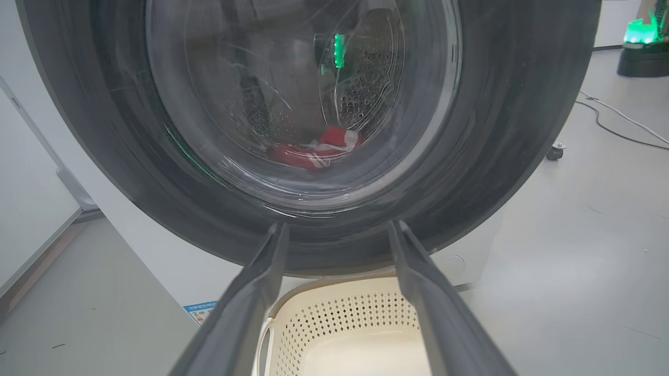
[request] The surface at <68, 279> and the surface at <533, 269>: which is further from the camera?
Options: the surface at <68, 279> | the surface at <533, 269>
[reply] the surface at <533, 269>
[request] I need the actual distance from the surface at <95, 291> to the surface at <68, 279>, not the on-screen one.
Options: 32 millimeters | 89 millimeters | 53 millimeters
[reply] 89 millimeters
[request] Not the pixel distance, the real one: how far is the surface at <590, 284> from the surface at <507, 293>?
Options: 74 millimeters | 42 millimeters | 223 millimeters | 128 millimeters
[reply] 223 millimeters
